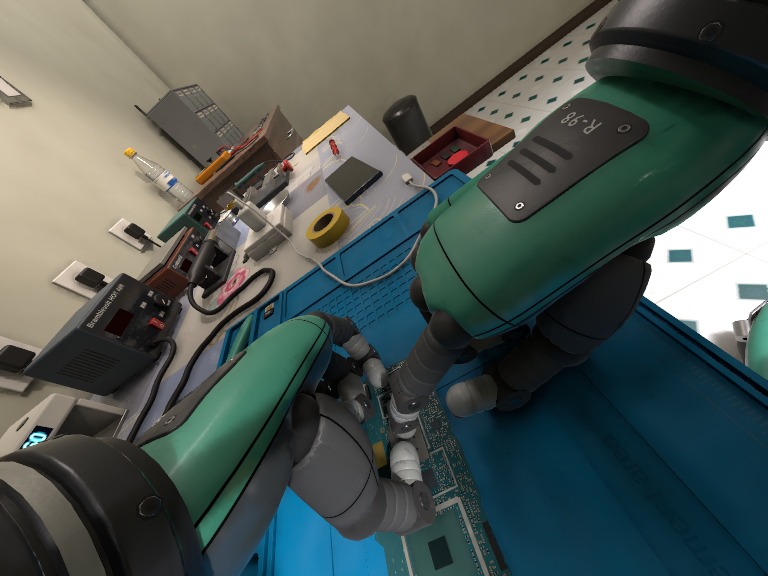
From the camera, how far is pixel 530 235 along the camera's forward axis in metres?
0.082

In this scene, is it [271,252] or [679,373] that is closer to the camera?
[679,373]

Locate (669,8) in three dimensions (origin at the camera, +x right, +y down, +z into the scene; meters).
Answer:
(0.065, -0.064, 0.062)

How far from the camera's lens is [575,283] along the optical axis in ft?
0.276

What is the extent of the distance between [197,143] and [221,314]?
4.248 feet

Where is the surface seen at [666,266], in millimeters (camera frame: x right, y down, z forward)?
(789, -60, 761)

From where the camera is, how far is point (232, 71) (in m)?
1.600

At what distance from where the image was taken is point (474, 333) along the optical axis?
95 millimetres

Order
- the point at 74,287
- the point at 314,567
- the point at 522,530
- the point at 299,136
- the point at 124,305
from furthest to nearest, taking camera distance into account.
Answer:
the point at 299,136 > the point at 74,287 > the point at 124,305 > the point at 314,567 > the point at 522,530

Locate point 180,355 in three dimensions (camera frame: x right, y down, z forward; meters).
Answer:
(-0.316, 0.105, 0.424)

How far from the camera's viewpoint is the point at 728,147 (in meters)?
0.067

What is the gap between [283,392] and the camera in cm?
8.6

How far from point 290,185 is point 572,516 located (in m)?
0.726

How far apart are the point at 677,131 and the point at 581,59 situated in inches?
89.76

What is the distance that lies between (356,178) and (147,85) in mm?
1736

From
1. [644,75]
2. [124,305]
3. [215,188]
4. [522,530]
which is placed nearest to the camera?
[644,75]

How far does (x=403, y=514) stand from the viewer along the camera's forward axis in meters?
0.113

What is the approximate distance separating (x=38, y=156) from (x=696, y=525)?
50.17 inches

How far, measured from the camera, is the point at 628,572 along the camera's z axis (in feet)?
0.312

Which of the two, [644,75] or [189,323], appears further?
[189,323]

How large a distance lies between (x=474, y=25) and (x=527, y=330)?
93.45 inches

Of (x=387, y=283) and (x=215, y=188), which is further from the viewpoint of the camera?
(x=215, y=188)

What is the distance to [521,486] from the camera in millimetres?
123
